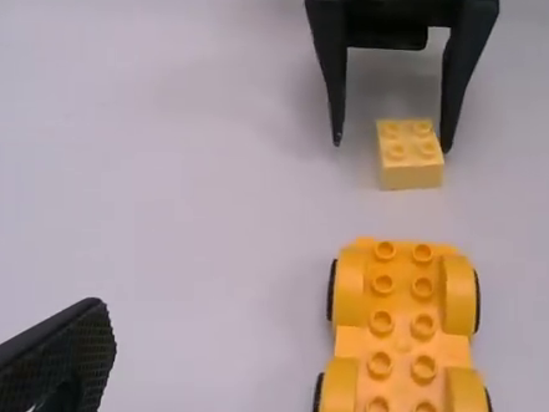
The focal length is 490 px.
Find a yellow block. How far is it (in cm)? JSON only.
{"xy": [412, 157], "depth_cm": 25.7}
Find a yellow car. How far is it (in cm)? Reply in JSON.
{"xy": [401, 381], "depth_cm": 17.6}
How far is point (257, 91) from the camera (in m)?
0.33
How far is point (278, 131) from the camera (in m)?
0.30
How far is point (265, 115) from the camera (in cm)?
31.0
